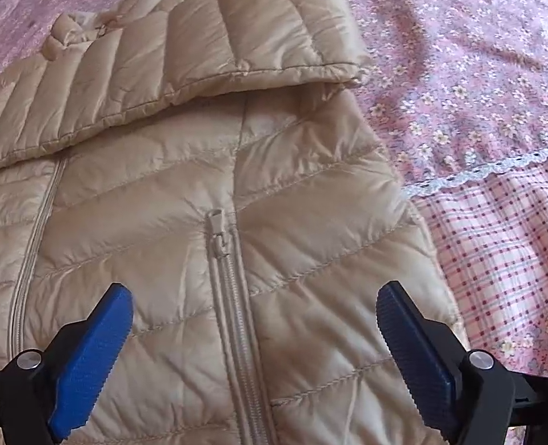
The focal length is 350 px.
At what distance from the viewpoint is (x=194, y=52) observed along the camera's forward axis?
0.204 m

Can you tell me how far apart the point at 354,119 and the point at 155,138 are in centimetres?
11.7

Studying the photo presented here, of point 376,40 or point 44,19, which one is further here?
point 44,19

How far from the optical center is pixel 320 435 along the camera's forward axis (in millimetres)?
113

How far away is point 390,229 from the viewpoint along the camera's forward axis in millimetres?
145

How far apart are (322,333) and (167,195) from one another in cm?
10.4

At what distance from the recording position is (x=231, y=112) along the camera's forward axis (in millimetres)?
198

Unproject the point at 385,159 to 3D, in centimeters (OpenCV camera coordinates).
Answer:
(5.4, -3.0, 16.3)

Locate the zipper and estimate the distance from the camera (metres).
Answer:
[239,326], 0.138 metres

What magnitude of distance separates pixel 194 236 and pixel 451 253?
124mm

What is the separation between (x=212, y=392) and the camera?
0.126m

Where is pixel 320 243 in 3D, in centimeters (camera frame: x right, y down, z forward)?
(2.0, 0.9, 14.9)

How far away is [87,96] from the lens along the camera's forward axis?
22.0 centimetres

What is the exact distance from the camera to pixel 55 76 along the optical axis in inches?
9.97

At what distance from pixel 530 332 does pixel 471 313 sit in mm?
34

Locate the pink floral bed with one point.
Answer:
(542, 23)

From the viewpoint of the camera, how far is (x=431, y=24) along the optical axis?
0.241 metres

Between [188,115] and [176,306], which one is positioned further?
[188,115]

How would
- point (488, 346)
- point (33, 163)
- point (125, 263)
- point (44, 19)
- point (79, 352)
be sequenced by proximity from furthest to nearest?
point (44, 19)
point (33, 163)
point (125, 263)
point (488, 346)
point (79, 352)
